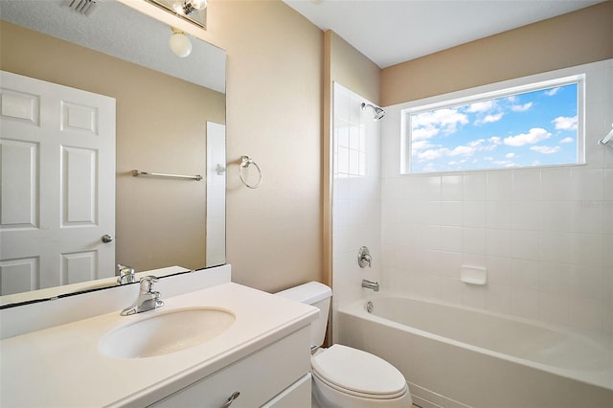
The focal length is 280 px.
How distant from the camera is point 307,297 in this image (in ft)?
5.48

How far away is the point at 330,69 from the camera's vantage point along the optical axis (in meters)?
2.07

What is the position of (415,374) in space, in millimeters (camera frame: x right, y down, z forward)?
(687, 1074, 1790)

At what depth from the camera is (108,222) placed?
3.40ft

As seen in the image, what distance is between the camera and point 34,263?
2.91 feet

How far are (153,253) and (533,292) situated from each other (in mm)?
2429

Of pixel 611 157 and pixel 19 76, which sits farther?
pixel 611 157

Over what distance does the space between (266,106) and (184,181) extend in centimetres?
69

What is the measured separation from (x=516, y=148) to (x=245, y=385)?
2.42 meters

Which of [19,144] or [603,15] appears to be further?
[603,15]

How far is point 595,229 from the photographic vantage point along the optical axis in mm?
1822

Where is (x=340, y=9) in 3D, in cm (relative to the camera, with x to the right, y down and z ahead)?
(22, -127, 184)

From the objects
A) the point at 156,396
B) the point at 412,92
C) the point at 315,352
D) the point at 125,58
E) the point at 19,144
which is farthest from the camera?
the point at 412,92

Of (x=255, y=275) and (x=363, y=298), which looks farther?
(x=363, y=298)

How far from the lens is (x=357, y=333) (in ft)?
6.59

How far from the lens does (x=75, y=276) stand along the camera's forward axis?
967 millimetres

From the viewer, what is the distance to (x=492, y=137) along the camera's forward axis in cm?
227

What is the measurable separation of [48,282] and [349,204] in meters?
1.81

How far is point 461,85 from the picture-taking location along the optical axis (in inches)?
90.4

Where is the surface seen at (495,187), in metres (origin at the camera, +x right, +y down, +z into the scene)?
(1.43, -0.13, 2.15)

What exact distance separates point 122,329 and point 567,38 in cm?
296

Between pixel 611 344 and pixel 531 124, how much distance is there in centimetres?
150

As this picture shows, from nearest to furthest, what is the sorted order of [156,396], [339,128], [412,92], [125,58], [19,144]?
[156,396], [19,144], [125,58], [339,128], [412,92]
